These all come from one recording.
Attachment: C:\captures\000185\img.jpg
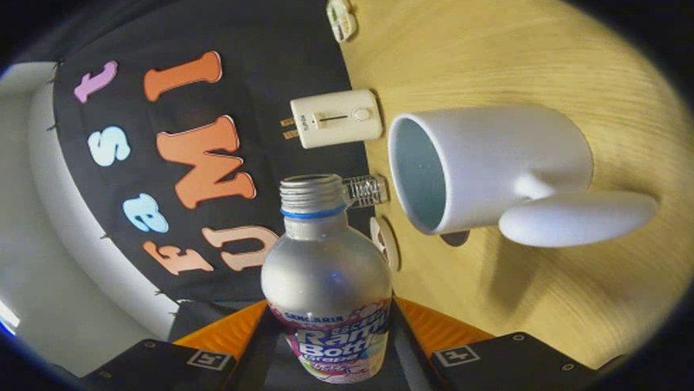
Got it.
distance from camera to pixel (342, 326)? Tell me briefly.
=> 10.2 centimeters from the camera.
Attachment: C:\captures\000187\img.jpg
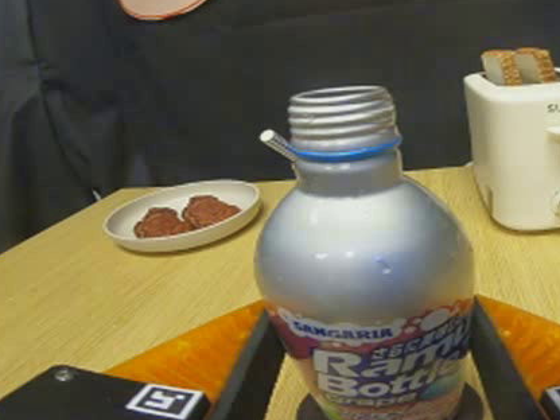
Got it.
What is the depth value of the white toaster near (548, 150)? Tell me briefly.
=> Depth: 30.3 centimeters.
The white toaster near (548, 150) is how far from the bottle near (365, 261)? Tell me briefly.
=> Roughly 28.2 centimeters in a straight line.
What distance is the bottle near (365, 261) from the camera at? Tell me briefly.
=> 10.8 centimeters from the camera.
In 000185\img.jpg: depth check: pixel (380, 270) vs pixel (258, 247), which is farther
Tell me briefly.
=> Pixel (258, 247), by depth.
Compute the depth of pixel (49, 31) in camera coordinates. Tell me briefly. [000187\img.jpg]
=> 88.2 centimeters from the camera.
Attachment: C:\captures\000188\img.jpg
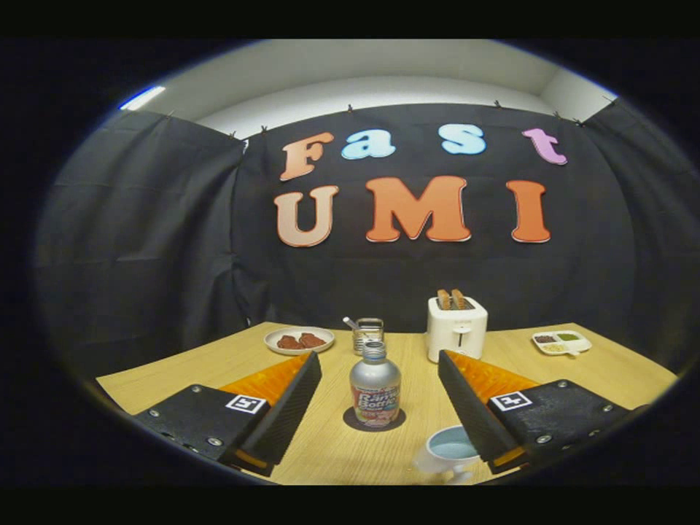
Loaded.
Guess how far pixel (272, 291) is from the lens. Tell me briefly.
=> Estimated at 107.6 centimeters.
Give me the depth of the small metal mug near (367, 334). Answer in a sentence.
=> That's 65.1 centimeters.
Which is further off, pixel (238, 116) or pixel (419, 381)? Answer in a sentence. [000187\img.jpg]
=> Pixel (238, 116) is deeper.
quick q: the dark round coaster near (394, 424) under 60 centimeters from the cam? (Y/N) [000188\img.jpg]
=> Y.
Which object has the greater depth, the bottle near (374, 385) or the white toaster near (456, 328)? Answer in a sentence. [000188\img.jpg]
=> The white toaster is the more distant one.
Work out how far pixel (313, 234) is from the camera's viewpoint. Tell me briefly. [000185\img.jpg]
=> Estimated at 10.6 centimeters.
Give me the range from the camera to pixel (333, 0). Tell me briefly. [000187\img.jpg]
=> Roughly 64.6 centimeters from the viewpoint.
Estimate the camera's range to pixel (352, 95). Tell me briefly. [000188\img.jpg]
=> Roughly 94.5 centimeters from the viewpoint.
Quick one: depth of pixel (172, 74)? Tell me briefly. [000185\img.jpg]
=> Around 59.6 centimeters.
